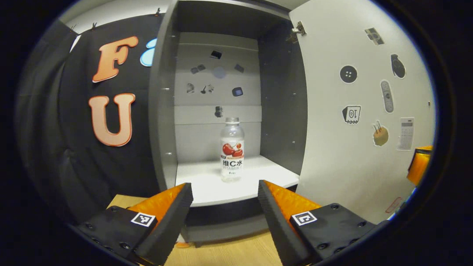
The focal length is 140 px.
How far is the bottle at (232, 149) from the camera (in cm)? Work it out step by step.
True size ~ 6.1 cm
Opposite edges: (220, 149), (244, 149)
Apparent size = 244 - 220 = 24 px
Distance from the camera = focal length * true size / apparent size = 140 * 6.1 / 24 = 35.6 cm
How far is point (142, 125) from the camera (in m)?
0.630
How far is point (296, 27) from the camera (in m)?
0.299
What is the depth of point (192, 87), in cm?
51.8
